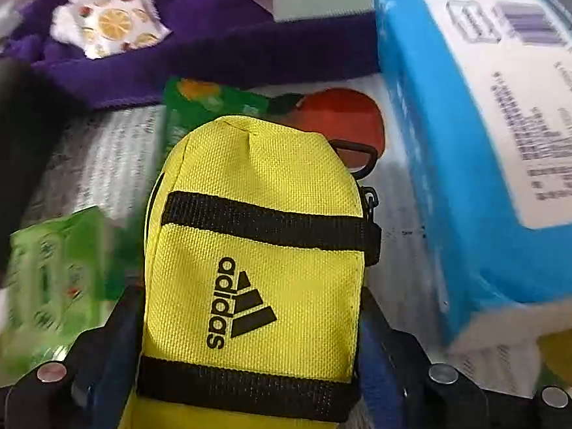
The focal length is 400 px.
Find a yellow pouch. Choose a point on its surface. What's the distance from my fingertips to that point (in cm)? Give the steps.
Where the fingertips would meet: pixel (251, 302), depth ≈ 12.9 cm
Yellow pouch: pixel (259, 232), depth ≈ 10.4 cm
Ahead = object depth − fingertip depth = 10.4 − 12.9 = -2.5 cm
Right of the fingertips ≈ 0.2 cm
Down from the fingertips ≈ -2.6 cm
Straight-line distance = √(ahead² + right² + down²) = √((-2.5)² + 0.2² + (-2.6)²) = 3.6 cm
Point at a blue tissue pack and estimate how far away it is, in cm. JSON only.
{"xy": [550, 220], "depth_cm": 8.5}
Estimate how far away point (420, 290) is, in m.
0.140
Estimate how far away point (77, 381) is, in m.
0.068
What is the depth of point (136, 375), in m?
0.089
